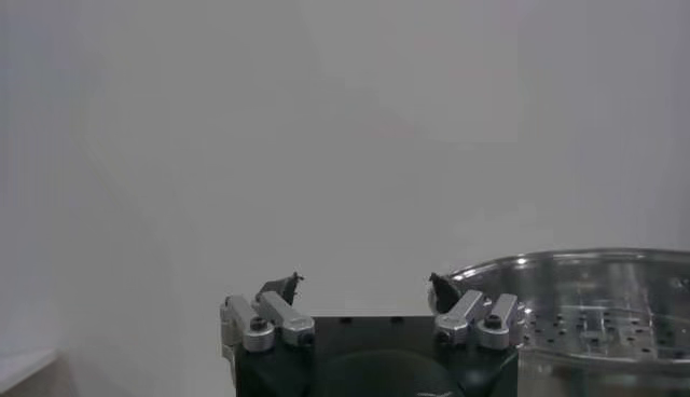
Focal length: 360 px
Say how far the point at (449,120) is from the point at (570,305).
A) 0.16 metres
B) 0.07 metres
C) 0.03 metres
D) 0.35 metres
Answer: D) 0.35 metres
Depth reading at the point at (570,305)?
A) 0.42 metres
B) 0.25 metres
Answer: A) 0.42 metres
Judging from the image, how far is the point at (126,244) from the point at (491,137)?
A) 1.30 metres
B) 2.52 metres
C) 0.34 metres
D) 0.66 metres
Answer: D) 0.66 metres
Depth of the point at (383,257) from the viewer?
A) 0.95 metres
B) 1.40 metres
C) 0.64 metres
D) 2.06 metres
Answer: C) 0.64 metres
